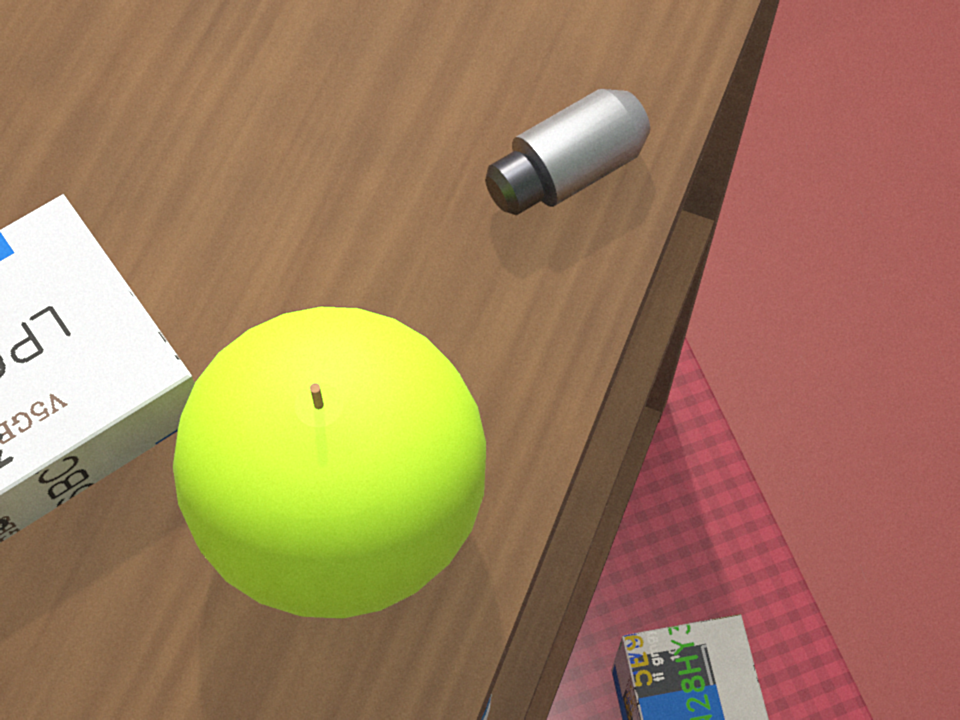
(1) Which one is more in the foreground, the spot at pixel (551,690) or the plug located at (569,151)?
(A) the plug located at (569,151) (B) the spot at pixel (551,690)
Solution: A
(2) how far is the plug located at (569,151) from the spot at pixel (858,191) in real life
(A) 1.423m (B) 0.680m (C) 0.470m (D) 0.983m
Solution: A
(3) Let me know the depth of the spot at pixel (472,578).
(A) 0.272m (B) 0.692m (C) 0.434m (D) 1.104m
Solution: C
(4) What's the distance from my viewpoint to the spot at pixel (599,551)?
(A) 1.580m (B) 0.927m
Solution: B
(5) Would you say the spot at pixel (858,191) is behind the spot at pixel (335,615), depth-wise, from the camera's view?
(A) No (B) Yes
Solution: B
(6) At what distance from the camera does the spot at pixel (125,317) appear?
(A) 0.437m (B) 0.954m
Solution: A
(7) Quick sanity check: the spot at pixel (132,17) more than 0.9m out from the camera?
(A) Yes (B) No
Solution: B
